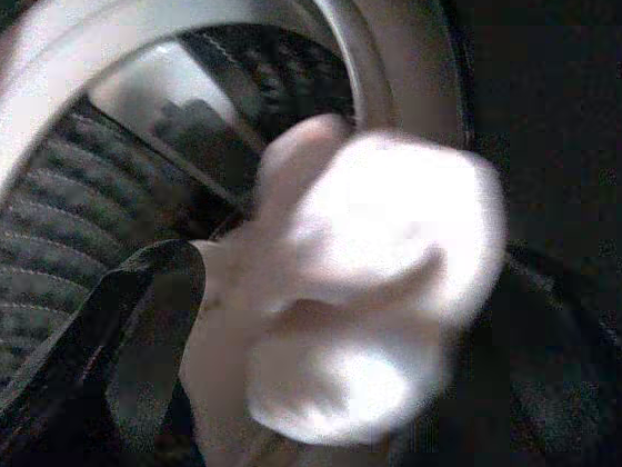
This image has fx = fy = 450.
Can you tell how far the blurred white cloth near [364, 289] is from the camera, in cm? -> around 8.8 centimetres
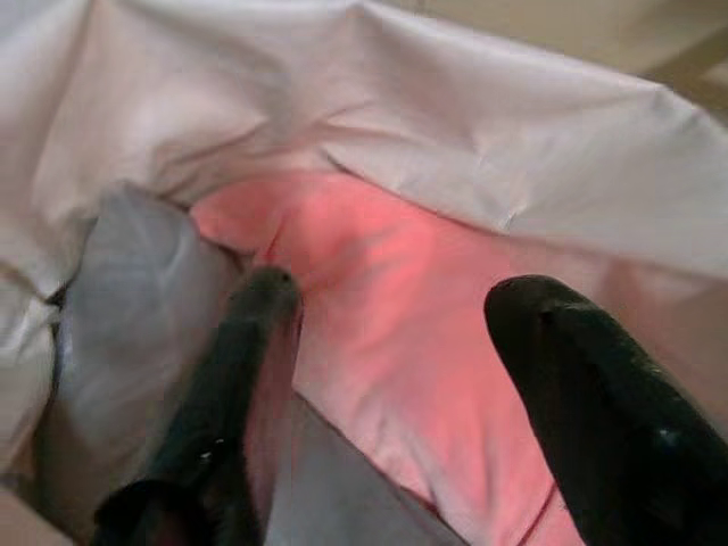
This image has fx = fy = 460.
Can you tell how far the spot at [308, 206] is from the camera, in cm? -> around 32.5 centimetres
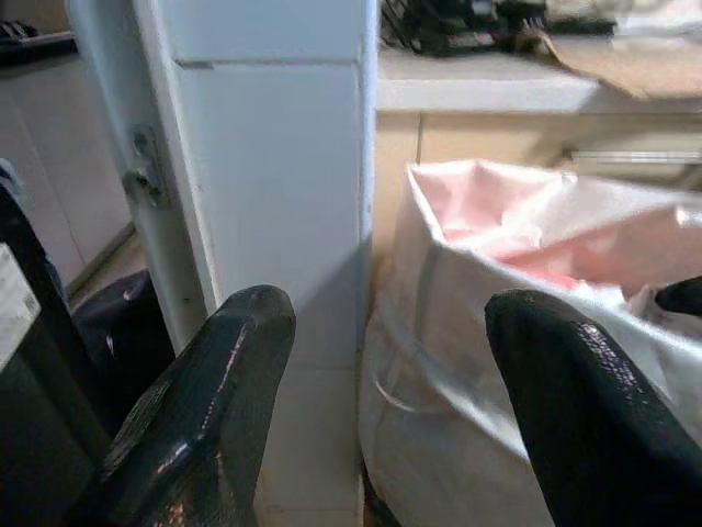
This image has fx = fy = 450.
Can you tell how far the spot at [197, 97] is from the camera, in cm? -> around 30.7 centimetres
